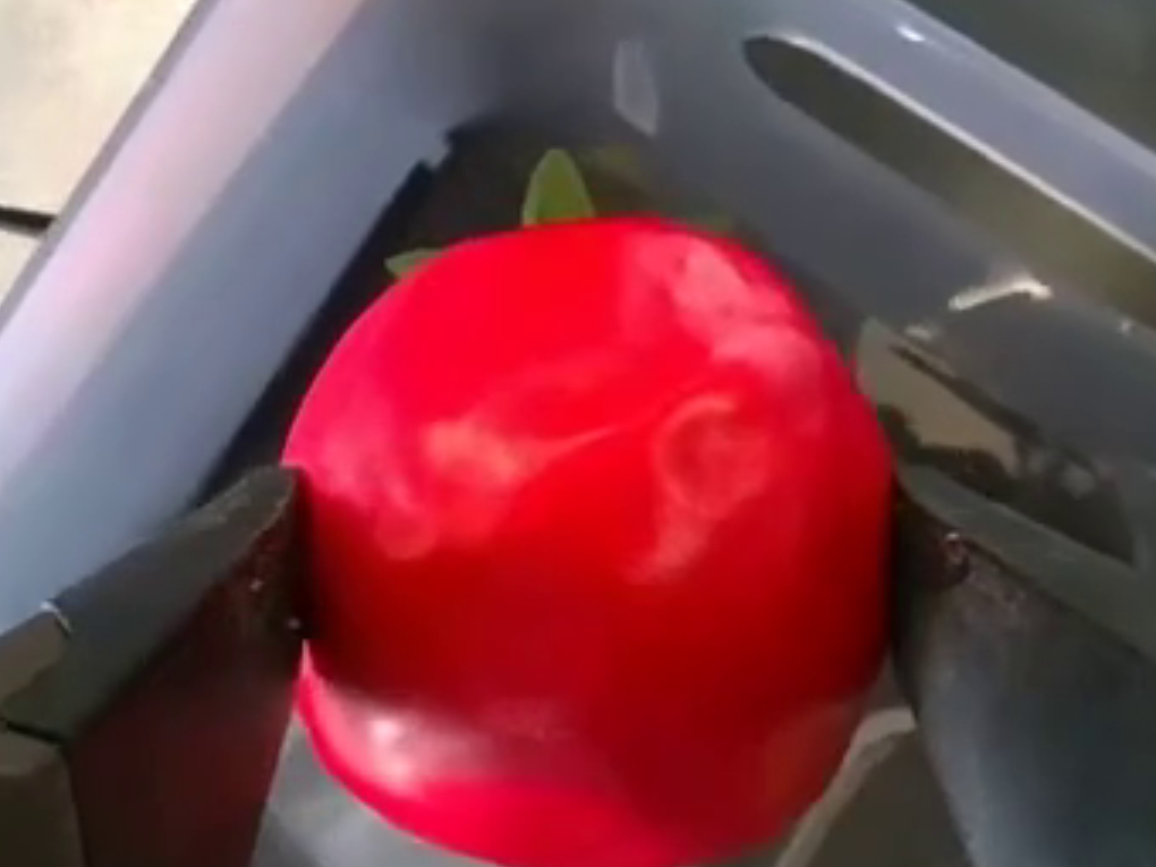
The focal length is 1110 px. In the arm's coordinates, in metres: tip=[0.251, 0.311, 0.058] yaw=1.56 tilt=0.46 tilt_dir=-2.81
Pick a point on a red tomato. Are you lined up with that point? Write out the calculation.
Red tomato: at (596, 532)
Spot straight below the gripper: (605, 527)
Offset right in the picture ≈ 0.001 m
Offset up in the picture ≈ 0.001 m
Picture right, in the arm's axes = (cos(yaw), sin(yaw)) = (cos(1.56), sin(1.56)) = (0.011, 1.000)
Picture up, in the arm's axes = (-sin(yaw), cos(yaw)) = (-1.000, 0.011)
Move = offset right × picture right + offset up × picture up = 0.001 × (0.011, 1.000) + 0.001 × (-1.000, 0.011) = (-0.001, 0.001) m
Target = tip + move = (0.251, 0.311) + (-0.001, 0.001) = (0.250, 0.312) m
Distance to move = √((-0.001)² + 0.001²) = 0.001 m
Lined up (within 0.02 m)? 0.001 < 0.02, so yes
